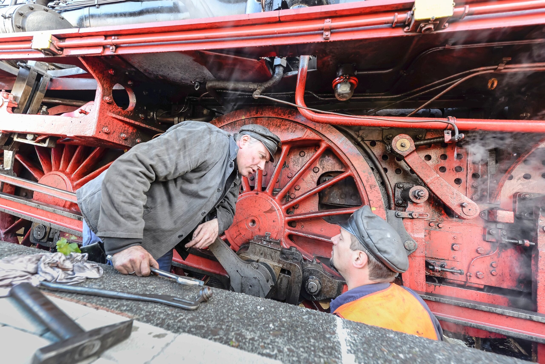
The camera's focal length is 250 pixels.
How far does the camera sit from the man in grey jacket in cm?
Roughly 100.3 cm.
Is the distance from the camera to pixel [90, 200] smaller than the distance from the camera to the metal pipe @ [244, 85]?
yes
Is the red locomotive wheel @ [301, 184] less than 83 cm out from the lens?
no
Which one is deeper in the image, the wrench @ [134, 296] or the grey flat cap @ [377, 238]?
My answer is the grey flat cap.
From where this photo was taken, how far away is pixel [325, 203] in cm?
About 153.8 cm from the camera.
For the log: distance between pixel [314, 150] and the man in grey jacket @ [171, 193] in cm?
Looks like 83.3 cm.
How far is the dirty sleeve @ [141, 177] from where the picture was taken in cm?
84.2 cm or so.
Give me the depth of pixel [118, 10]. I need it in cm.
I'd estimate 170.2 cm.
